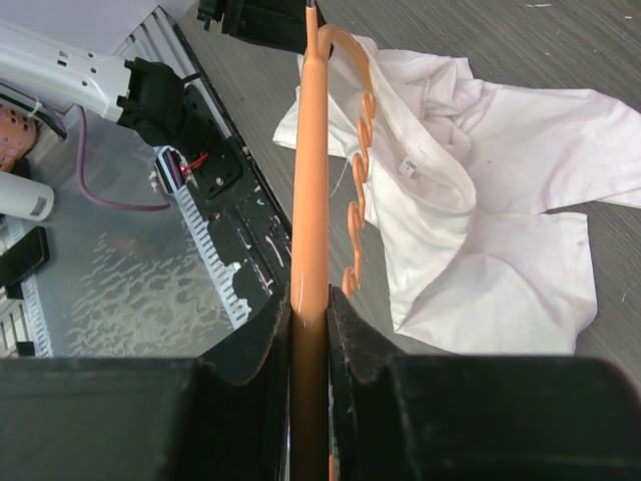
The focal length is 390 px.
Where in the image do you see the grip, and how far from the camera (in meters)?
[308,306], 0.117 meters

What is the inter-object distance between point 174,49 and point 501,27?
1.687 feet

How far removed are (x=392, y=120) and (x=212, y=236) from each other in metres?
0.313

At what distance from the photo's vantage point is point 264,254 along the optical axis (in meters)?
0.517

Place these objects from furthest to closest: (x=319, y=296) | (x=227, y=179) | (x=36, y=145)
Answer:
(x=36, y=145)
(x=227, y=179)
(x=319, y=296)

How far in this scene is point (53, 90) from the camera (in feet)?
1.416

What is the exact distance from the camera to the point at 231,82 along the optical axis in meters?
0.601

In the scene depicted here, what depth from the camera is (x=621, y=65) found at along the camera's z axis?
0.385 m

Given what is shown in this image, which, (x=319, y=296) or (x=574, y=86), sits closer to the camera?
(x=319, y=296)

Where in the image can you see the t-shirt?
(481,199)

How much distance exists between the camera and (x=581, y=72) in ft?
1.308

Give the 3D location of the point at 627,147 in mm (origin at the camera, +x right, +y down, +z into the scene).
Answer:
(293, -91, 365)

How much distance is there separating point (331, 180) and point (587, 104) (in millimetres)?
278

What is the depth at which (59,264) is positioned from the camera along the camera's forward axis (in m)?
0.688

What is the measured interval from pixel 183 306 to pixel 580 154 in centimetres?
50.9

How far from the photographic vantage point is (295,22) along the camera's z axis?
287 millimetres

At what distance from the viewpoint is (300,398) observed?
0.353 feet

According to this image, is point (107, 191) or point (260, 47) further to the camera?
point (107, 191)

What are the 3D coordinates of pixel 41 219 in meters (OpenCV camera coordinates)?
(-0.509, -0.047, 0.724)
